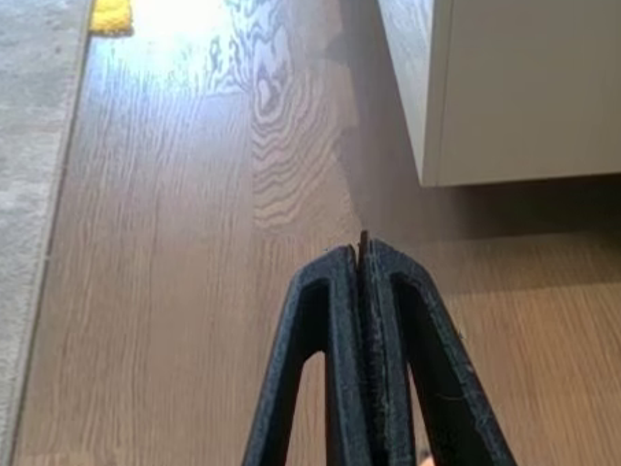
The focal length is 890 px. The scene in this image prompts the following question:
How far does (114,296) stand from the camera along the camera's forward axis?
1064 millimetres

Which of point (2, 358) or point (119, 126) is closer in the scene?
point (2, 358)

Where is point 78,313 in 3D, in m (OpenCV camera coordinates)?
(-0.284, 0.096, 1.047)

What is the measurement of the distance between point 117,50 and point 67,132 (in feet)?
0.73

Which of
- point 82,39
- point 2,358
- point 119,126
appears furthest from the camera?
point 82,39

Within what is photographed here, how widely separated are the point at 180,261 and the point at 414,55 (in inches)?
14.92

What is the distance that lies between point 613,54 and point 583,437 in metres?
0.40

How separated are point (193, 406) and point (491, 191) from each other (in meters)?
0.51

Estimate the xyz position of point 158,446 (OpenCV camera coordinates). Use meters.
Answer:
(-0.165, 0.225, 0.910)

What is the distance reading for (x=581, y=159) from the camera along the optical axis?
1028 mm

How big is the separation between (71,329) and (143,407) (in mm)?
150

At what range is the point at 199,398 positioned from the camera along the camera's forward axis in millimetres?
956

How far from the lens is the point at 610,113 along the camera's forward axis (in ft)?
3.23

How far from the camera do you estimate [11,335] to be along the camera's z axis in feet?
3.34

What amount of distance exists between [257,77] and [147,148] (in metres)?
0.23

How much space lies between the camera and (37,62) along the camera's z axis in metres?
1.43

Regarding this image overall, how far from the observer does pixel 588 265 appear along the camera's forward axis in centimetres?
108.9

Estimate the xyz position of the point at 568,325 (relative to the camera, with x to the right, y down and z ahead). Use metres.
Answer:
(0.293, 0.107, 1.021)

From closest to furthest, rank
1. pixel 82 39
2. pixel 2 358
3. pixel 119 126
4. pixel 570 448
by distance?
1. pixel 570 448
2. pixel 2 358
3. pixel 119 126
4. pixel 82 39

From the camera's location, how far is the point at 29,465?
2.944 ft

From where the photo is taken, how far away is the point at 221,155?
125.5cm
